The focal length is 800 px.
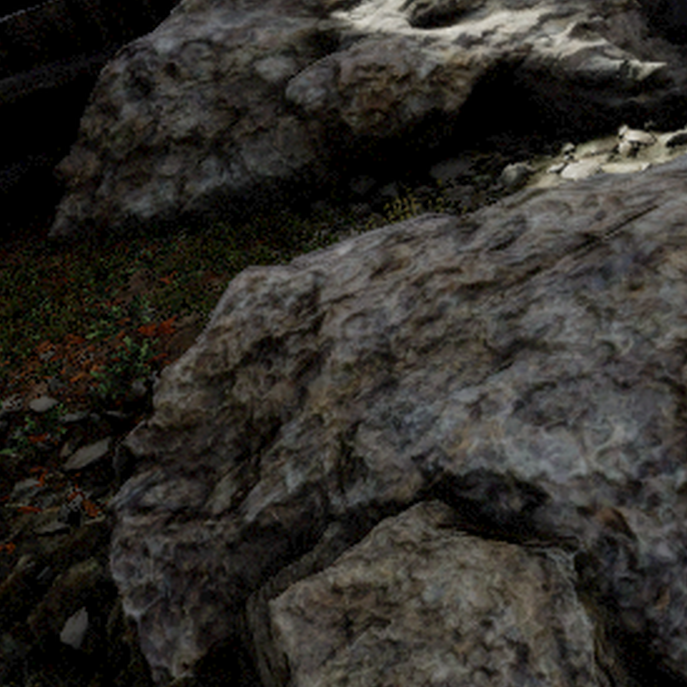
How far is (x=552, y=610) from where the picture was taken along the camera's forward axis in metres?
1.28

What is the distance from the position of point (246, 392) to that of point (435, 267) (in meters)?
0.58

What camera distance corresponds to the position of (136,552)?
6.26 ft

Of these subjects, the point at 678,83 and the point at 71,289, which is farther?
the point at 71,289

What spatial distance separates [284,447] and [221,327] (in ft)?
1.63

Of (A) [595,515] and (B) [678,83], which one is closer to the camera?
(A) [595,515]

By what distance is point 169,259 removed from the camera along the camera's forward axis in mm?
4035

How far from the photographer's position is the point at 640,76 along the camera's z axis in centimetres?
387

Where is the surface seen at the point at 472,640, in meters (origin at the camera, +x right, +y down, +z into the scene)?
(0.21, 0.47, 1.30)

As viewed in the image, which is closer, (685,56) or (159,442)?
(159,442)

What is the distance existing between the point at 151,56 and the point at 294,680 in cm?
440

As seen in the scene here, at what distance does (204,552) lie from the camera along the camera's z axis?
1827 mm

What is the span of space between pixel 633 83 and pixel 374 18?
5.14ft

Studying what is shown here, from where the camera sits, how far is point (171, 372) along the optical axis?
7.21 ft

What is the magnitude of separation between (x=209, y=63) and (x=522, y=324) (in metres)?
3.72

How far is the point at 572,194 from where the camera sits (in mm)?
2032

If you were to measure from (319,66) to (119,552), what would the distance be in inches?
128

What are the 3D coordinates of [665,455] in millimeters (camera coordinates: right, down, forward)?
(560, 189, 1399)

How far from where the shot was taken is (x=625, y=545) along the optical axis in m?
1.34

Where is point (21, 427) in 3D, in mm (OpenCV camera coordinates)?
(-1291, 326, 3271)

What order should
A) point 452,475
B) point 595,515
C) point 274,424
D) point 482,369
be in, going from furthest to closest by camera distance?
point 274,424 → point 482,369 → point 452,475 → point 595,515

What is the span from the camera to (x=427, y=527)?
149 centimetres

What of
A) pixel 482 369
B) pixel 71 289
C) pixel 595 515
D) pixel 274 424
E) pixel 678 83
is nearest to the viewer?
pixel 595 515
